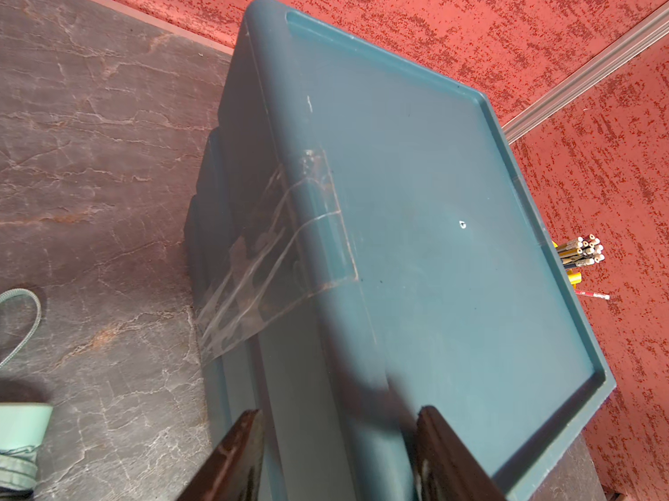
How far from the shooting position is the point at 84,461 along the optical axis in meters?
0.209

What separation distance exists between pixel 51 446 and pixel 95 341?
6.6 cm

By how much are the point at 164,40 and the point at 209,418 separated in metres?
0.402

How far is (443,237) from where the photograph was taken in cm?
14.5

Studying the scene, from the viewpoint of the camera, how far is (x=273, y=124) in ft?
0.378

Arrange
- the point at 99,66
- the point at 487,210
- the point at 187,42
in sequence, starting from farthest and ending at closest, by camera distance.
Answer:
the point at 187,42, the point at 99,66, the point at 487,210

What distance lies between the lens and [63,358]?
0.728 feet

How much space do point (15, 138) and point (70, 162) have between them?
3.8cm

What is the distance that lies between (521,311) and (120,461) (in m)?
0.286

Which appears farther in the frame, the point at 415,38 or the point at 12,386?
the point at 415,38

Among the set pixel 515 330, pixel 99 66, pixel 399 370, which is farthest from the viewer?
pixel 99 66

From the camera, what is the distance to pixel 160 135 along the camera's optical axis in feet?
1.060

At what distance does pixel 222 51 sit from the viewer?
16.18 inches

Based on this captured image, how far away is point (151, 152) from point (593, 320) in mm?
801

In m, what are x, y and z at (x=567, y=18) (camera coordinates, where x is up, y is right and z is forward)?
(0.365, 0.392, 0.501)

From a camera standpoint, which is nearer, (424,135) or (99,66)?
(424,135)

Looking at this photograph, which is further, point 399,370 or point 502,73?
point 502,73

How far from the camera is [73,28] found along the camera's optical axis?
1.035ft

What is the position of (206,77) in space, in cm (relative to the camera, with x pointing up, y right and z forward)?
(20.4, -16.1, 38.2)

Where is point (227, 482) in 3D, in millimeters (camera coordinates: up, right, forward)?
(-49, -24, 68)

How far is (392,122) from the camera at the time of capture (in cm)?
15.5

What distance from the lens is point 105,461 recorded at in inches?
8.43
